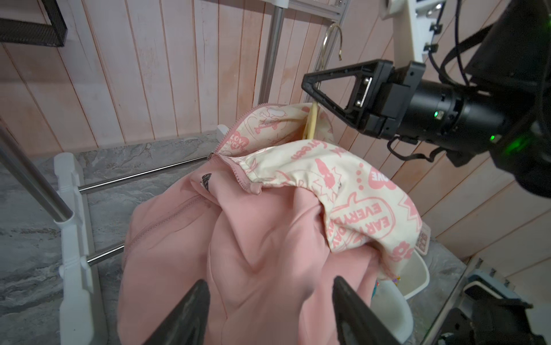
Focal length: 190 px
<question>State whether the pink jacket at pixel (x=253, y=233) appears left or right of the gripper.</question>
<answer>left</answer>
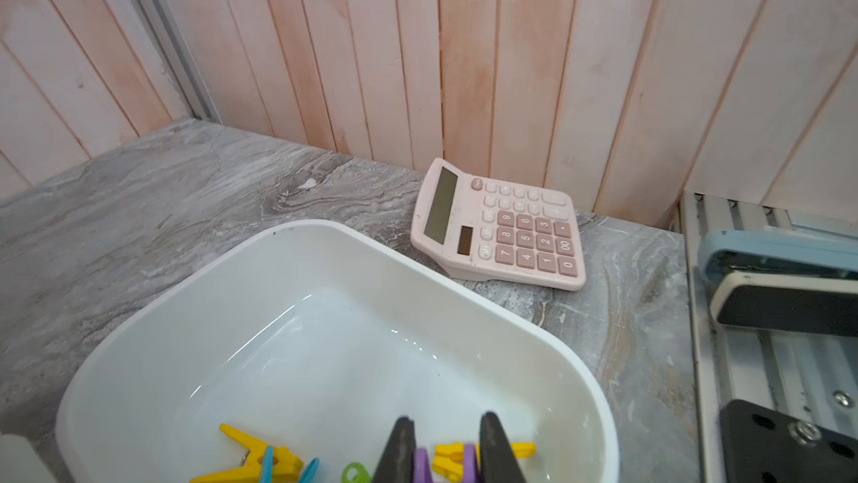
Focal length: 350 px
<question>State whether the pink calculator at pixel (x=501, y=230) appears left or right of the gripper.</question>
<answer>right</answer>
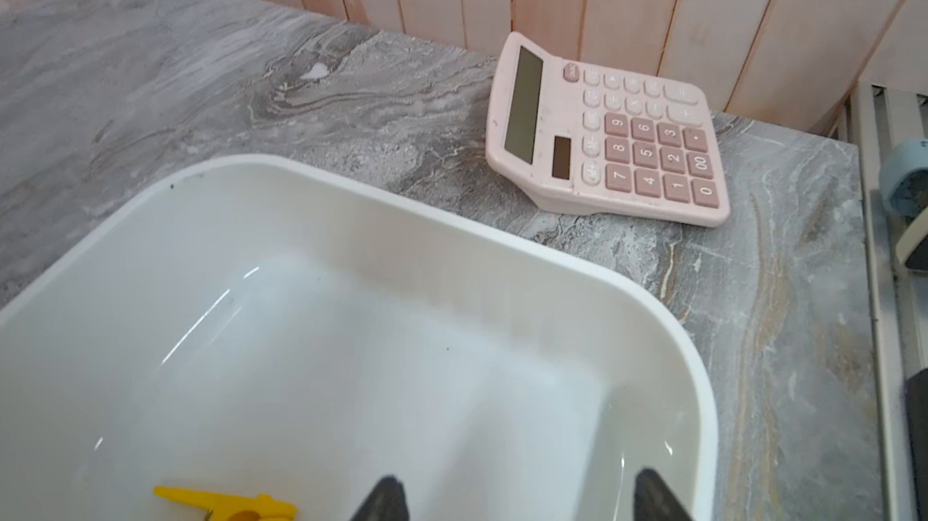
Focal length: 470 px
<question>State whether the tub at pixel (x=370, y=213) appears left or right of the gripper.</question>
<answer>left</answer>
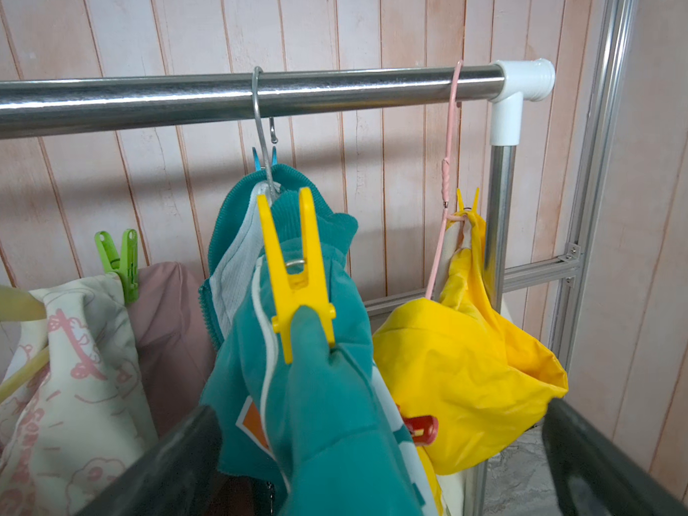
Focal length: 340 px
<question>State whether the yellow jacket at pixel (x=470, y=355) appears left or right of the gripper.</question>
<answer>right</answer>
